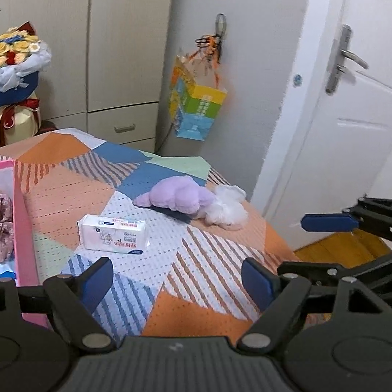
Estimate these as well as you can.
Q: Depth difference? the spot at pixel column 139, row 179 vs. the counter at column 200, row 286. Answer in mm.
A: Subtracting the depth of the counter at column 200, row 286 from that of the spot at pixel column 139, row 179 gives 118 millimetres.
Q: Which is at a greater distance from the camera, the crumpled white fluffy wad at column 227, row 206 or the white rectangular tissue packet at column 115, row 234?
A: Between the crumpled white fluffy wad at column 227, row 206 and the white rectangular tissue packet at column 115, row 234, the one lying at greater depth is the crumpled white fluffy wad.
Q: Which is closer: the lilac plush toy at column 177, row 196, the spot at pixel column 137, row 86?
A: Between the lilac plush toy at column 177, row 196 and the spot at pixel column 137, row 86, the one that comes first in depth is the lilac plush toy at column 177, row 196.
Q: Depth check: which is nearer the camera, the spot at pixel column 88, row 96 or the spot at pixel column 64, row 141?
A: Between the spot at pixel column 88, row 96 and the spot at pixel column 64, row 141, the one closer to the camera is the spot at pixel column 64, row 141.
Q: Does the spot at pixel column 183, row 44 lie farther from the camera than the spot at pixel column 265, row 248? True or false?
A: True
